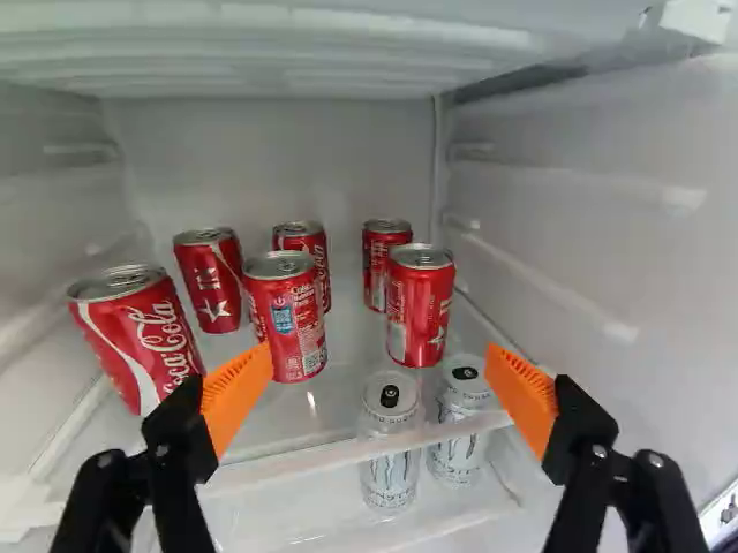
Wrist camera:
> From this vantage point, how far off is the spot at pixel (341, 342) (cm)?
That's 45.0cm.
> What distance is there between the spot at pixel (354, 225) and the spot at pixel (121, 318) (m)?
Roughly 0.274m in a straight line.
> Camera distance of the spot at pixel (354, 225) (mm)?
Estimated at 387mm.
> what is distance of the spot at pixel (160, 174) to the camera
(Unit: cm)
The depth is 30.4cm.
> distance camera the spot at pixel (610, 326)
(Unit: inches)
Around 7.3in.
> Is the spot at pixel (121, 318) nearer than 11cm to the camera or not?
No
